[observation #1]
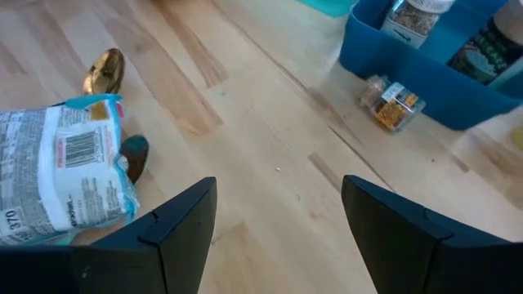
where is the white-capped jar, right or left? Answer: right
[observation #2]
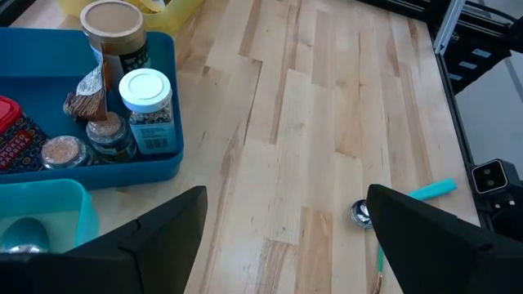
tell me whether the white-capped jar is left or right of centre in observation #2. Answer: left
